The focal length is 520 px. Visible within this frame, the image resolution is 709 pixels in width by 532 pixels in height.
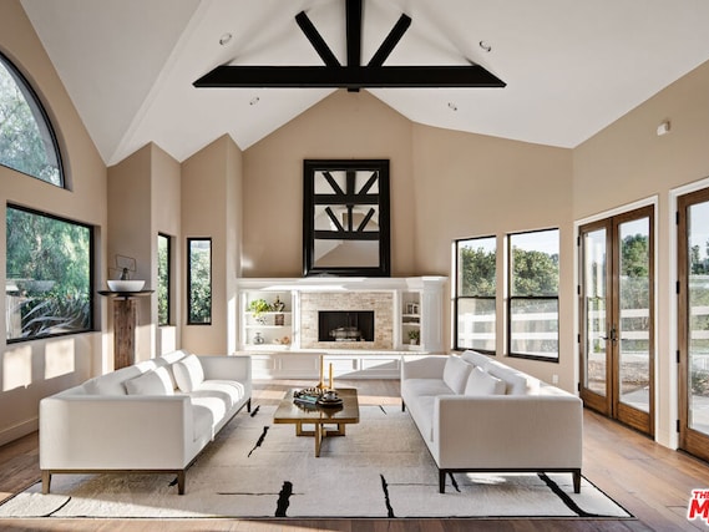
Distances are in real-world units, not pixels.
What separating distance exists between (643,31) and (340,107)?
17.0 feet

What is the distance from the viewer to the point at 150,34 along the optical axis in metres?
4.83

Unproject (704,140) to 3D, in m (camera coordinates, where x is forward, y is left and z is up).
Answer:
(4.12, -2.73, 0.98)

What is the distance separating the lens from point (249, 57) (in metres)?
5.99

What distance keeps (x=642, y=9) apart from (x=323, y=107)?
544 centimetres

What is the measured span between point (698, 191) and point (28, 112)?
604 cm

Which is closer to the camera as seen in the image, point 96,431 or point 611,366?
point 96,431

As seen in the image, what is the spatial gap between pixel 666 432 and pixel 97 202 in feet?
20.9

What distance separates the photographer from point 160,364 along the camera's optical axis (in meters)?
4.85

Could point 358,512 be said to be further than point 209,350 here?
No

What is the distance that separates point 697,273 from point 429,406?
7.97 feet

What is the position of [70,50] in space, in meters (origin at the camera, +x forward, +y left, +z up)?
(5.01, 2.73, 2.07)

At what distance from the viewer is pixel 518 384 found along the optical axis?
3.85 meters

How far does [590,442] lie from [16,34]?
6.31 metres

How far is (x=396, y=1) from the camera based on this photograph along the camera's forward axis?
533 cm

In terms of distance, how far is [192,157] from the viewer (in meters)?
7.69

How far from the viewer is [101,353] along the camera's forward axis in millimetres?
6159

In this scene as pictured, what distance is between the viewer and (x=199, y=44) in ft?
17.0

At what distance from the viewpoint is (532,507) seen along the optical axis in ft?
10.8

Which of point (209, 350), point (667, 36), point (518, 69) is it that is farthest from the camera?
point (209, 350)

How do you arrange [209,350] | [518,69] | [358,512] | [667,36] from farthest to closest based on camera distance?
1. [209,350]
2. [518,69]
3. [667,36]
4. [358,512]

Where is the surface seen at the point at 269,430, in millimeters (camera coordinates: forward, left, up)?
(5023, 813, -1577)

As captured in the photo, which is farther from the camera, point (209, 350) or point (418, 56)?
point (209, 350)
